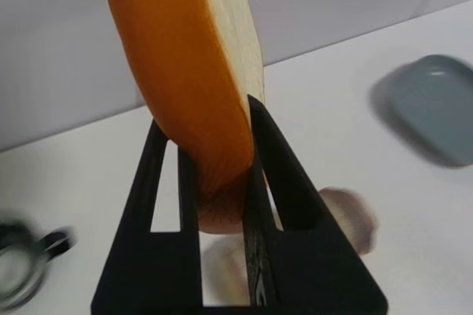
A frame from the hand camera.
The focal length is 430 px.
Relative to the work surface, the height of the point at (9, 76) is 104 mm.
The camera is 398 mm above the work surface.
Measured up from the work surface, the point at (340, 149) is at 0 mm.
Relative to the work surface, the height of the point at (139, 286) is 323 mm.
